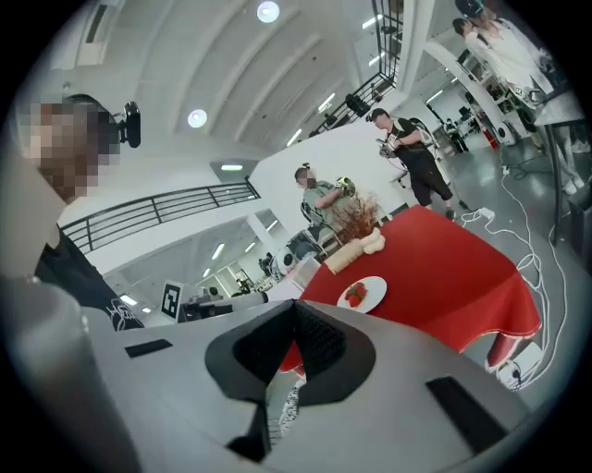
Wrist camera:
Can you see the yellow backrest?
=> nope
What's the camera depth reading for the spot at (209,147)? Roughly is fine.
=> 4.0 m
